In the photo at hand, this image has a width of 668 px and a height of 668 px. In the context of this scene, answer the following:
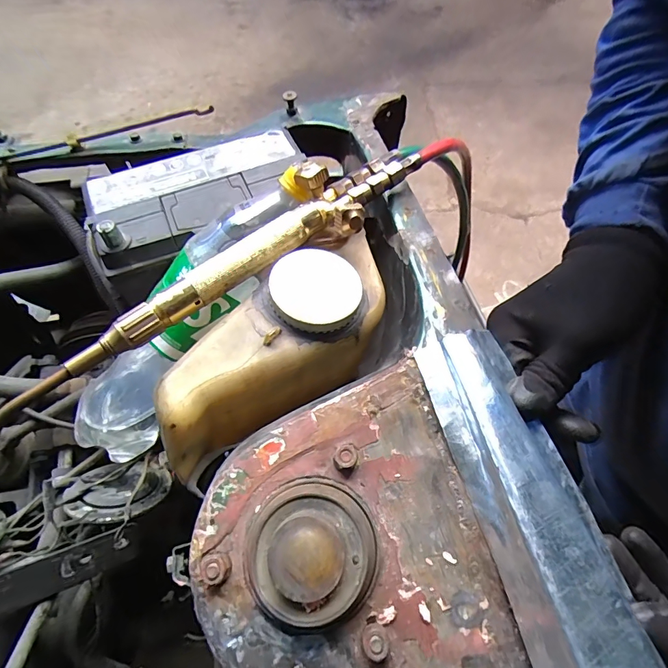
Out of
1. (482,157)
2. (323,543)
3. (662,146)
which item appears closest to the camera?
(323,543)

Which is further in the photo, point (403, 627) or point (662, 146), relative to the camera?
point (662, 146)

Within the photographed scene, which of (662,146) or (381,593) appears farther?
(662,146)

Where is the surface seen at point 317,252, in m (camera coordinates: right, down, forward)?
(-0.013, -0.065, 0.332)

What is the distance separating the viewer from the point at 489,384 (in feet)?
0.873

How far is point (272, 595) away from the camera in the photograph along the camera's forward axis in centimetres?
22.0

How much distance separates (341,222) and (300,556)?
23.5 cm

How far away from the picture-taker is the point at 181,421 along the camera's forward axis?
262 mm

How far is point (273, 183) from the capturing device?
0.440 metres

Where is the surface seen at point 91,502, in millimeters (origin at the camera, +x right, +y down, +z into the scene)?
(-234, 162, 399)

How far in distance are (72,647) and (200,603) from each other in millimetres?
316

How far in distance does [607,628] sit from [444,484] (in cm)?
9.9

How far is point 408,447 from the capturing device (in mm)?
267

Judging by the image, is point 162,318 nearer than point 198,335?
Yes

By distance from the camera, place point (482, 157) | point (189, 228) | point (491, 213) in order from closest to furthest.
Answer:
point (189, 228) < point (491, 213) < point (482, 157)

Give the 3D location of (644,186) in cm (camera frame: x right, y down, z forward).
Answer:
(20.8, -9.9, 27.6)

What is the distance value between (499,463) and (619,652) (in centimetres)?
9.6

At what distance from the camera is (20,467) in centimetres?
47.8

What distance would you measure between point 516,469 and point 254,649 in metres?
0.177

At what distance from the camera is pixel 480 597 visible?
9.39 inches

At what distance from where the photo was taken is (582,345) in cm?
25.8

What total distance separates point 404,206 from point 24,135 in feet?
8.446

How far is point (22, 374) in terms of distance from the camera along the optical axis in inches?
19.82
